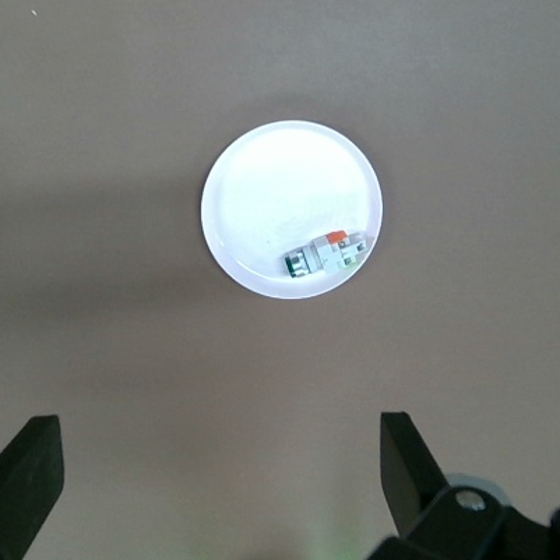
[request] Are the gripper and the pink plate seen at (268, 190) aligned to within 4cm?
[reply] no
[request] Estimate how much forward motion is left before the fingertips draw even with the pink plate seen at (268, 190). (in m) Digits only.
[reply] 0.405
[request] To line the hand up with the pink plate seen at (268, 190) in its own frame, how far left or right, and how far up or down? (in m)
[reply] right 0.026, up 0.051
